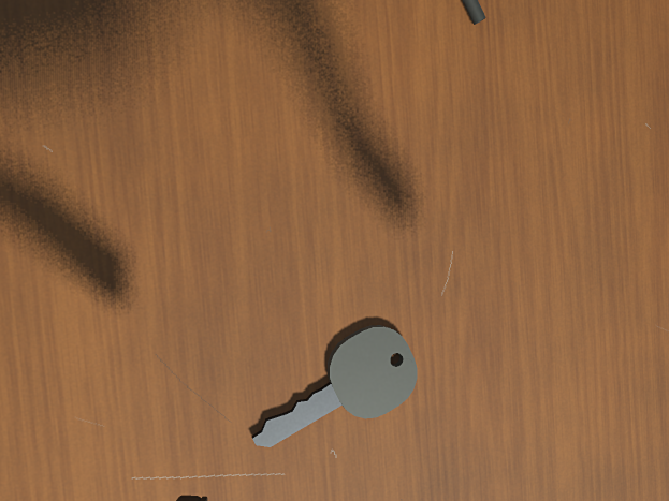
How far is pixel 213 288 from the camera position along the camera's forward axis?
0.17m

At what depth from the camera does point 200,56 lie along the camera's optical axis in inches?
6.38

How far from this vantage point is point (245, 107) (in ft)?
0.54

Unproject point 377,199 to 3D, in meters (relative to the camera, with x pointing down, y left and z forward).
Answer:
(-0.015, -0.012, 0.175)

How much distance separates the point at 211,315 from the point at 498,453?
0.10 m

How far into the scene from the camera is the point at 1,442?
154 millimetres

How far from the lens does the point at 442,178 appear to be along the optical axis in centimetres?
18.0

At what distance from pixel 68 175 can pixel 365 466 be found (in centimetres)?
11.3

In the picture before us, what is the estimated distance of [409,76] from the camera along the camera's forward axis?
17.6 centimetres

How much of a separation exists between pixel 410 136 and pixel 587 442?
116 millimetres

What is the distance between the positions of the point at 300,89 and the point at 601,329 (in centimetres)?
12.3

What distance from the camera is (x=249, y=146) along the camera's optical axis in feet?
0.54

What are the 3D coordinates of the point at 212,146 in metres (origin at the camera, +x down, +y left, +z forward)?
(-0.028, 0.032, 0.164)

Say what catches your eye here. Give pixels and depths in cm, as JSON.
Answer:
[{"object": "key", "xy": [352, 383], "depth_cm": 17.2}]

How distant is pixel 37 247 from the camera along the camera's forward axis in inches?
6.09
